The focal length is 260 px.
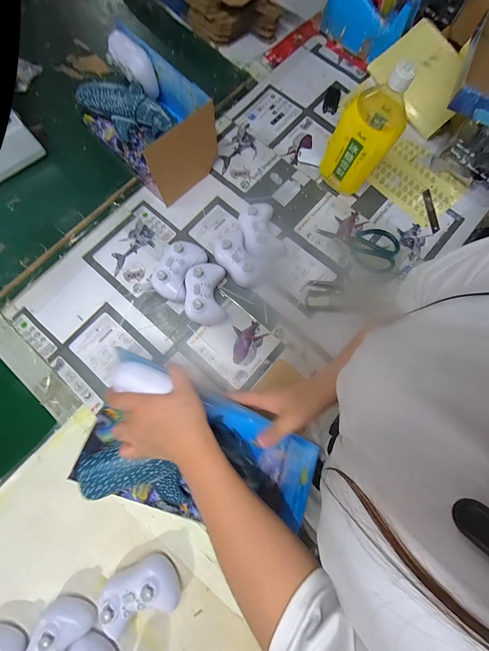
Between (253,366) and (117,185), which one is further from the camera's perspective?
(117,185)

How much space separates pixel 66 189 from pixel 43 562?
2.229ft

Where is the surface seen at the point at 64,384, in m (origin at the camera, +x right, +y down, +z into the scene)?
(-0.317, 0.104, 0.453)

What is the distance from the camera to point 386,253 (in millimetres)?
505

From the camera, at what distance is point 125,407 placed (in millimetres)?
282

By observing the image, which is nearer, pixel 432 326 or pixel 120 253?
pixel 432 326

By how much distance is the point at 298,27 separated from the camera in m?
0.65

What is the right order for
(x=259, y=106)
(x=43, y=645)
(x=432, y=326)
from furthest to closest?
(x=259, y=106), (x=43, y=645), (x=432, y=326)

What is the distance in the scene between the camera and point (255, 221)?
1.570 feet

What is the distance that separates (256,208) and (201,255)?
13.6cm

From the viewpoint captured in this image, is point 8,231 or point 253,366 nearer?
point 253,366

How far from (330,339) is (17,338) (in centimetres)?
57.8

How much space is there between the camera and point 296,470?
1.139 ft

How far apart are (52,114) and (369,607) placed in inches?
36.97

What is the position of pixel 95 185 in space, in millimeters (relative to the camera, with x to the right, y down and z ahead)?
(-319, -300, 550)

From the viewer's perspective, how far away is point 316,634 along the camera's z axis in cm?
18.6

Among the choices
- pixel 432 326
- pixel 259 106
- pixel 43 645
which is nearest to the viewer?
pixel 432 326

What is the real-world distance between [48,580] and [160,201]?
0.68 m

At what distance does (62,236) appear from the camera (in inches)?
20.68

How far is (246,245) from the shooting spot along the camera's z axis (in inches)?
18.85

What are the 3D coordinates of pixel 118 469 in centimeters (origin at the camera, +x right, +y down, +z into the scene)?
(-14.6, 16.7, 29.8)

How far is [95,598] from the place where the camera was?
15.51 inches

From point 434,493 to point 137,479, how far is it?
0.959 ft
